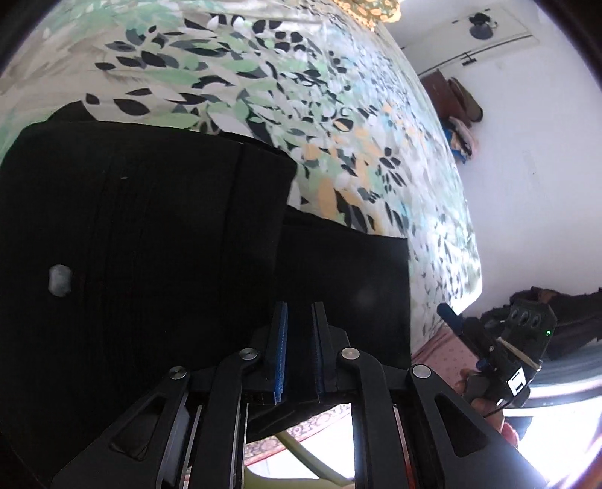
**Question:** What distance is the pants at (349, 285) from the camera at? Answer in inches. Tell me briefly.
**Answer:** About 9.1 in from the camera.

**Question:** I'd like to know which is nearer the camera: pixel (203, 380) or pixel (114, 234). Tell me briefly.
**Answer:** It looks like pixel (203, 380) is nearer.

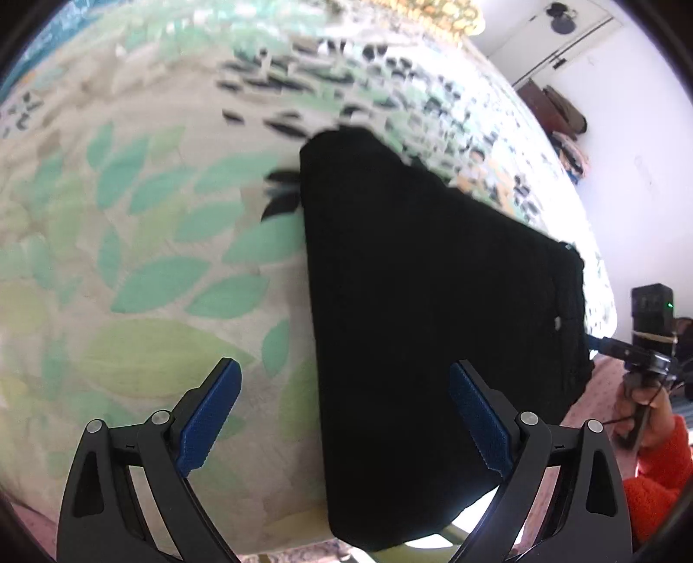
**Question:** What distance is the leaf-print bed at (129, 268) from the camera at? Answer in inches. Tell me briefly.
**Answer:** About 4.5 in from the camera.

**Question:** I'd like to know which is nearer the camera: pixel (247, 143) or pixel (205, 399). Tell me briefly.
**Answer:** It looks like pixel (205, 399) is nearer.

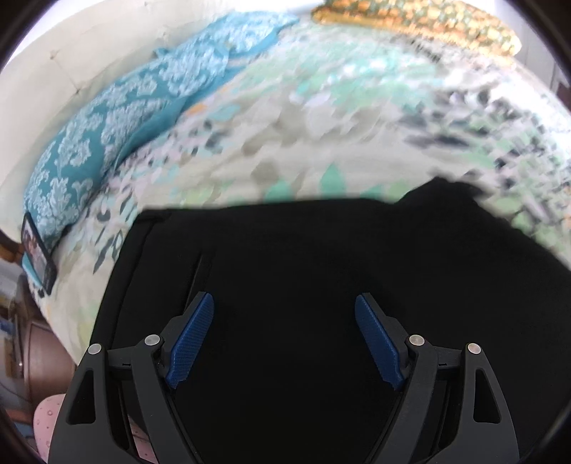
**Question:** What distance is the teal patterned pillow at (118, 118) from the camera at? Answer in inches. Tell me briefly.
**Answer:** About 12.5 in from the camera.

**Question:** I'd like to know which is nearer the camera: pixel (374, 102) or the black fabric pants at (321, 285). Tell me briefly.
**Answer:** It looks like the black fabric pants at (321, 285) is nearer.

